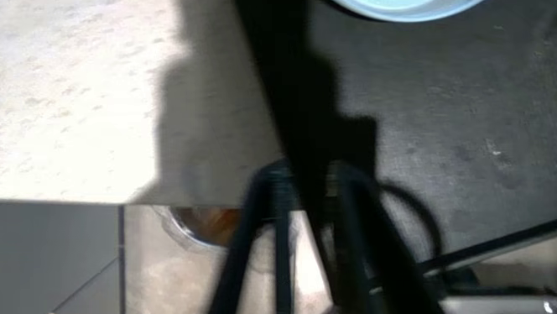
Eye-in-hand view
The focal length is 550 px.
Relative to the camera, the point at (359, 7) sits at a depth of 28.2 centimetres.
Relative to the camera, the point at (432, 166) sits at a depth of 31.8 centimetres.
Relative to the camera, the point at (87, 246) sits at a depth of 93.3 centimetres.
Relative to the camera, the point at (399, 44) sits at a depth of 31.4 centimetres.
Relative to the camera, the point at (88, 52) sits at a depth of 31.8 centimetres.
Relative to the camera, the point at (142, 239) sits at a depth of 116.2 centimetres.
